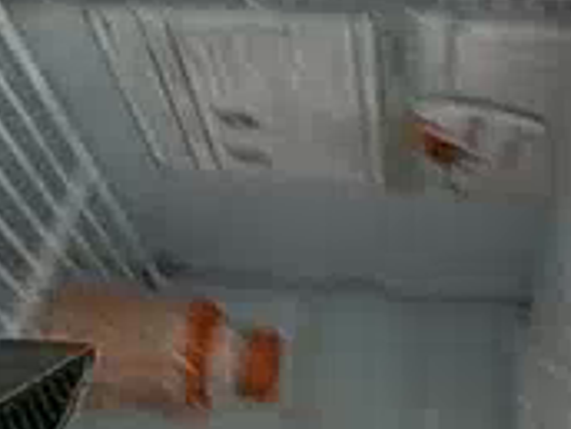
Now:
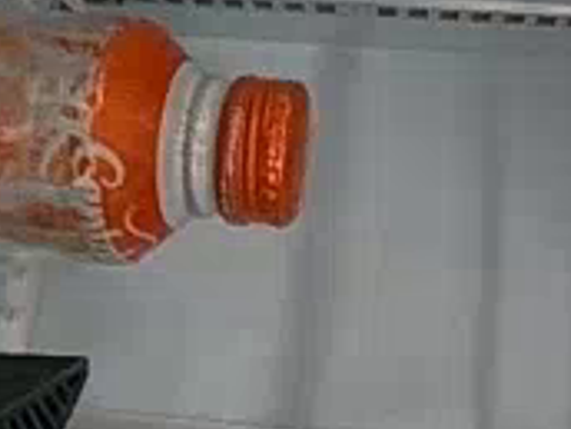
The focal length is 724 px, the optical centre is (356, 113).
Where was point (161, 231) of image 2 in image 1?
[209, 405]
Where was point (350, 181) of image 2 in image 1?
[317, 398]
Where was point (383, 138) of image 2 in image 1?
[340, 369]
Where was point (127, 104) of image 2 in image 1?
[198, 341]
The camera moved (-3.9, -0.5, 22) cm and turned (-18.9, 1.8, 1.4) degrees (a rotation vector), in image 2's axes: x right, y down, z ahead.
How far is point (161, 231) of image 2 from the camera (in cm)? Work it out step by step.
Same point in image 1: (209, 405)
Lens distortion: small
With the camera's turn undone = (209, 405) rotated by (18.9, -1.8, -1.4) degrees = (200, 156)
Disparity in y = 156 - 231 = -75 px
Pixels from centre = 156 - 113 = 43 px
Depth = (focal length * move down - pixels from centre * move ahead) / disparity = (724 * (-0.5) - 43 * 22) / (-75) = (-362 - 946) / (-75) = -1308 / (-75) = 17.4 cm
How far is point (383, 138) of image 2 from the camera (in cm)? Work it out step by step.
Same point in image 1: (340, 369)
Lens distortion: small
With the camera's turn undone = (340, 369) rotated by (18.9, -1.8, -1.4) degrees = (322, 121)
Disparity in x = 322 - 383 = -61 px
Pixels from centre = 322 - 356 = -34 px
Depth = (focal length * move right - pixels from centre * move ahead) / disparity = (724 * (-3.9) - (-34) * 22) / (-61) = (-2823.6 - (-748)) / (-61) = -2075.6 / (-61) = 34.0 cm
